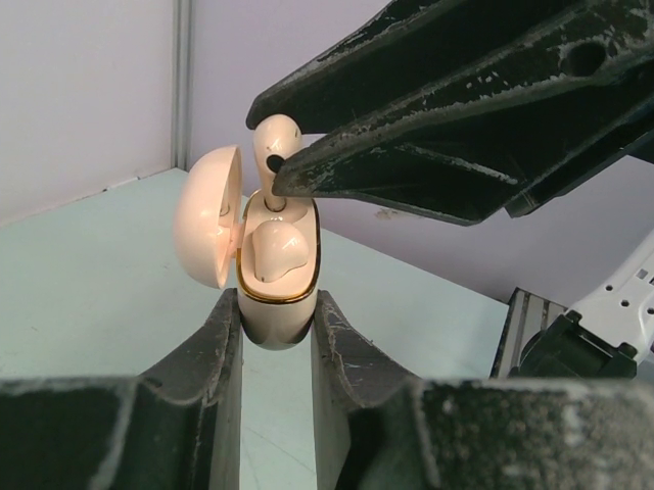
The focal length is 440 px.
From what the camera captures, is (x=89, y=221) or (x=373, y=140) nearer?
(x=373, y=140)

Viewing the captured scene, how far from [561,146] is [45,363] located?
50.1cm

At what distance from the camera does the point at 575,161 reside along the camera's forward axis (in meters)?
0.145

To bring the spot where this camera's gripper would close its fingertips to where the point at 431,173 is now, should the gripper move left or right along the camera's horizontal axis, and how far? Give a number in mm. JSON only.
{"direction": "right", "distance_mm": 47}

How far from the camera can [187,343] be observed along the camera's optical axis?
0.311 feet

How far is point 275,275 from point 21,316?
513 mm

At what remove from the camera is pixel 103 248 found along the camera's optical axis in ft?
2.074

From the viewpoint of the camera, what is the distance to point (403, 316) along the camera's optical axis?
0.635m

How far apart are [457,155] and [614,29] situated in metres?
0.045

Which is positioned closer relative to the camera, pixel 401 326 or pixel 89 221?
pixel 401 326

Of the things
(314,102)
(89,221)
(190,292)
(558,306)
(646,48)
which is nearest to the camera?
(646,48)

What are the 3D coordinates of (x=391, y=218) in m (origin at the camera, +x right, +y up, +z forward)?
(0.115, 0.047, 0.807)

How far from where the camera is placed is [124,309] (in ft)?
1.744

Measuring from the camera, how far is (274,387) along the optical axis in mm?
477

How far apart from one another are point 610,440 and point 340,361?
57 mm

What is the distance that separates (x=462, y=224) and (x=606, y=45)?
6.7 centimetres

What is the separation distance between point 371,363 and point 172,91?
3.016ft

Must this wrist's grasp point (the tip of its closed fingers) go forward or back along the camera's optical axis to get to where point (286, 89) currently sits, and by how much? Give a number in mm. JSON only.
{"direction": "back", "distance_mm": 22}

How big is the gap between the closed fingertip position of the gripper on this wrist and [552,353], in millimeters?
345

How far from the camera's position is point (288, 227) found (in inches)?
4.59

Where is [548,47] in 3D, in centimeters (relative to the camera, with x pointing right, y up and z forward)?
(5.3, 4.7, 10.9)

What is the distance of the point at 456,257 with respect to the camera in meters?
0.787

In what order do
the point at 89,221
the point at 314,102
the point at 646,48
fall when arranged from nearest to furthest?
the point at 646,48 → the point at 314,102 → the point at 89,221

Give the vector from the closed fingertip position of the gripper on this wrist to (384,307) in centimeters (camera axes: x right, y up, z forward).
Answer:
(9.7, -7.3, 49.7)

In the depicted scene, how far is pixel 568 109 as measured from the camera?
0.121 metres

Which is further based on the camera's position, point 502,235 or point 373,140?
point 502,235

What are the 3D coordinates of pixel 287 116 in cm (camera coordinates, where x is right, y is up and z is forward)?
(-1.2, 3.9, 13.4)
